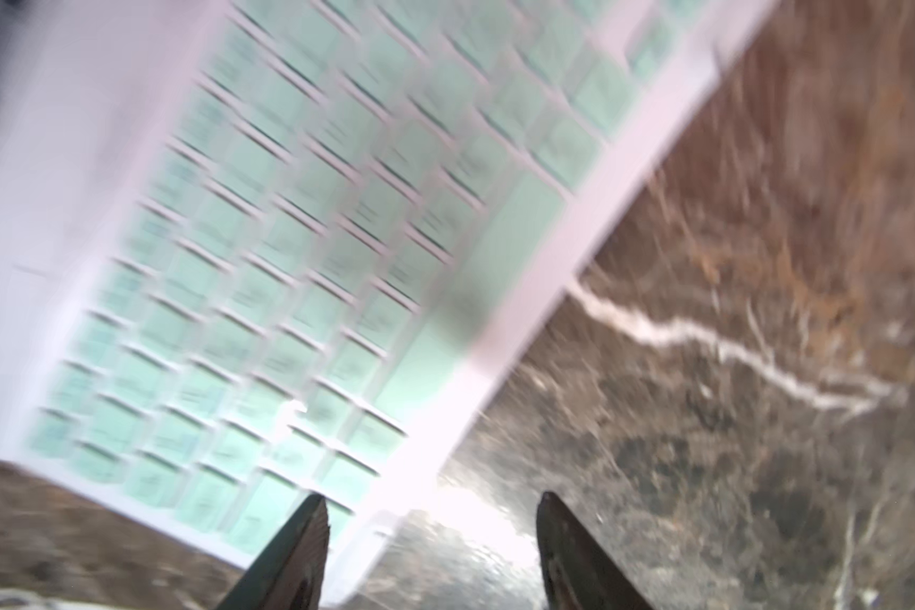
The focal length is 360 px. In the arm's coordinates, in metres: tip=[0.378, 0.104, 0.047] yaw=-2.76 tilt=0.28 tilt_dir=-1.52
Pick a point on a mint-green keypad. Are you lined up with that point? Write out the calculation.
Mint-green keypad: at (414, 269)
Where the gripper would land: (422, 445)
Gap right in the image ≈ -0.002 m
Gap up in the image ≈ 0.059 m
Image right, in the arm's axes = (cos(yaw), sin(yaw)) = (cos(-2.76), sin(-2.76)) = (-0.928, -0.372)
Image up, in the arm's axes = (-sin(yaw), cos(yaw)) = (0.372, -0.928)
Move = gap right × image right + gap up × image up = -0.002 × (-0.928, -0.372) + 0.059 × (0.372, -0.928) = (0.024, -0.054) m
Goal = tip + move = (0.378, 0.104) + (0.024, -0.054) = (0.402, 0.050) m
Distance to move = √(0.024² + (-0.054)²) = 0.059 m
Lined up (within 0.02 m)? 0.059 ≥ 0.02, so no
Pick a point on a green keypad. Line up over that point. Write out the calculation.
Green keypad: at (350, 370)
Where the gripper would land: (422, 445)
Gap right in the image ≈ -0.023 m
Gap up in the image ≈ 0.028 m
Image right, in the arm's axes = (cos(yaw), sin(yaw)) = (cos(-2.76), sin(-2.76)) = (-0.928, -0.372)
Image up, in the arm's axes = (-sin(yaw), cos(yaw)) = (0.372, -0.928)
Move = gap right × image right + gap up × image up = -0.023 × (-0.928, -0.372) + 0.028 × (0.372, -0.928) = (0.032, -0.017) m
Goal = tip + move = (0.378, 0.104) + (0.032, -0.017) = (0.410, 0.087) m
Distance to move = √(0.032² + (-0.017)²) = 0.036 m
Lined up already (within 0.02 m)? 0.036 ≥ 0.02, so no
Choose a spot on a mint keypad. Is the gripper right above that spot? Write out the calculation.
Mint keypad: at (386, 315)
Where the gripper would land: (422, 445)
Gap right in the image ≈ -0.011 m
Gap up in the image ≈ 0.044 m
Image right, in the arm's axes = (cos(yaw), sin(yaw)) = (cos(-2.76), sin(-2.76)) = (-0.928, -0.372)
Image up, in the arm's axes = (-sin(yaw), cos(yaw)) = (0.372, -0.928)
Move = gap right × image right + gap up × image up = -0.011 × (-0.928, -0.372) + 0.044 × (0.372, -0.928) = (0.027, -0.037) m
Goal = tip + move = (0.378, 0.104) + (0.027, -0.037) = (0.405, 0.067) m
Distance to move = √(0.027² + (-0.037)²) = 0.046 m
Lined up (within 0.02 m)? 0.046 ≥ 0.02, so no
